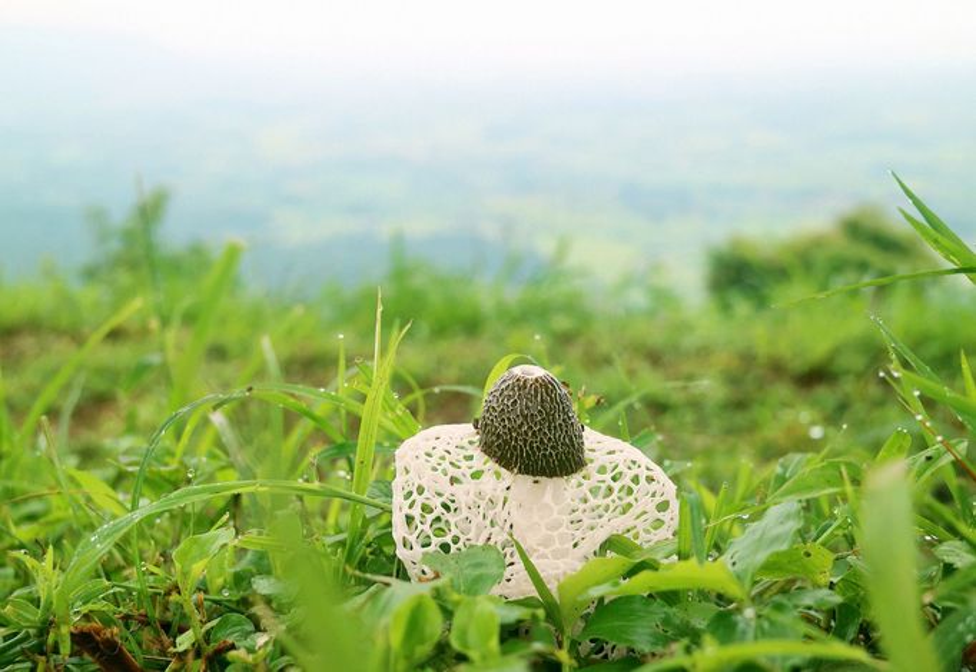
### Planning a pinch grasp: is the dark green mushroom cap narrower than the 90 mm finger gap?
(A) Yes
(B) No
A

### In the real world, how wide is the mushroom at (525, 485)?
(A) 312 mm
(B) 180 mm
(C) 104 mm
C

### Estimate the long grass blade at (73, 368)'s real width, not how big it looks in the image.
8 mm

